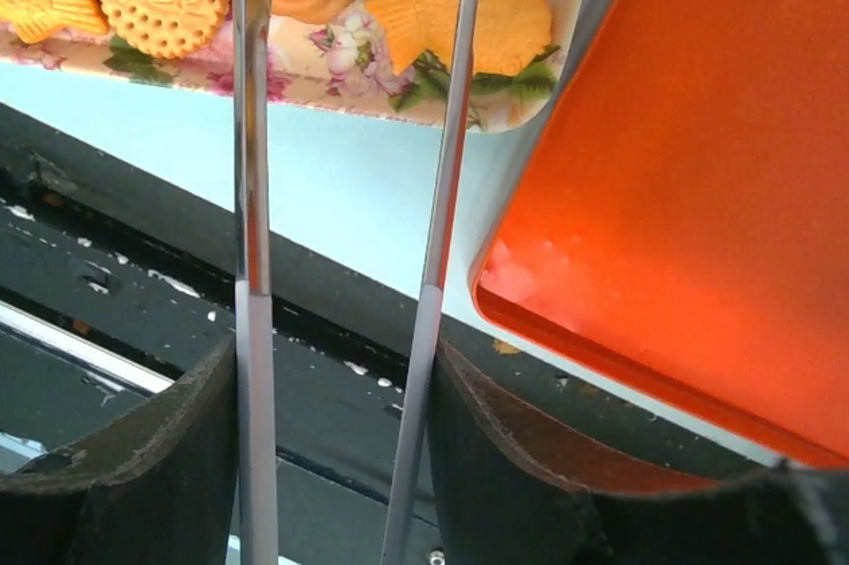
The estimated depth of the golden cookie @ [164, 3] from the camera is 205 mm.
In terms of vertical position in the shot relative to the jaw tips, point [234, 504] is further down.
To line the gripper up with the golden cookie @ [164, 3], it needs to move 61 mm to the left.
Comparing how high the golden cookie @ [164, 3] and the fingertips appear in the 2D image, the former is higher.
